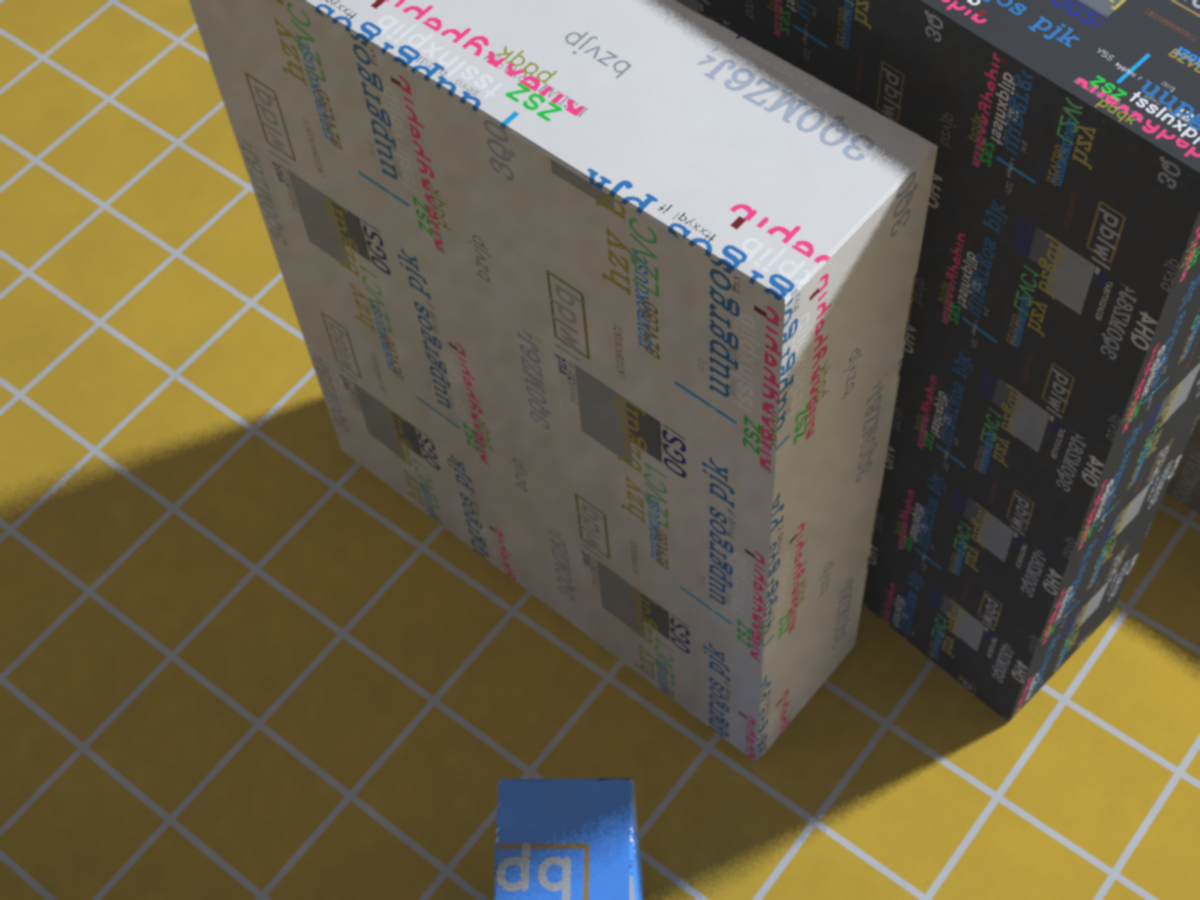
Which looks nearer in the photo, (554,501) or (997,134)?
(997,134)

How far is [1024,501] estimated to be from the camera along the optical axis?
18.94 inches

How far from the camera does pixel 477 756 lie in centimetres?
58.6

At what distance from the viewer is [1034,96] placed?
37.0 centimetres

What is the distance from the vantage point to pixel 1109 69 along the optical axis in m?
0.365

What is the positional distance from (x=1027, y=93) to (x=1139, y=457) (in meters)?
0.135

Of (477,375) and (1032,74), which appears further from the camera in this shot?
(477,375)

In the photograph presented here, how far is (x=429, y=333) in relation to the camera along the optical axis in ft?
1.672

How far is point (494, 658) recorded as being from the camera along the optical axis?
60.5cm

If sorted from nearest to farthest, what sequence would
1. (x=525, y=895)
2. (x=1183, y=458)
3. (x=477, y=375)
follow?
(x=525, y=895), (x=477, y=375), (x=1183, y=458)

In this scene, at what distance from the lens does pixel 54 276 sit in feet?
2.313

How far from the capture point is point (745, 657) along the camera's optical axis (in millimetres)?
519

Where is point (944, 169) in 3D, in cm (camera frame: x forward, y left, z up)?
(41.0, -8.1, 6.6)

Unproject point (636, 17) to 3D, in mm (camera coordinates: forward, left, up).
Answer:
(407, -9, 101)

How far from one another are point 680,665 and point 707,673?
0.048 ft

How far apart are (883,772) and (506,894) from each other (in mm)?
159

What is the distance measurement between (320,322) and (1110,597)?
0.906ft

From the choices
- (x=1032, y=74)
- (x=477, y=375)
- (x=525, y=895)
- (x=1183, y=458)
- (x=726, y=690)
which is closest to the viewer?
(x=1032, y=74)

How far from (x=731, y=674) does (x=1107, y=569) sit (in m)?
0.121

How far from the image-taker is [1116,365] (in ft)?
1.345

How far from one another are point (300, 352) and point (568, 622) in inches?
6.28

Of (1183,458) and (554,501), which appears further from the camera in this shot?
(1183,458)

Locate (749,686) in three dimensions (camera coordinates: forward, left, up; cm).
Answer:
(53.3, -4.6, -7.3)
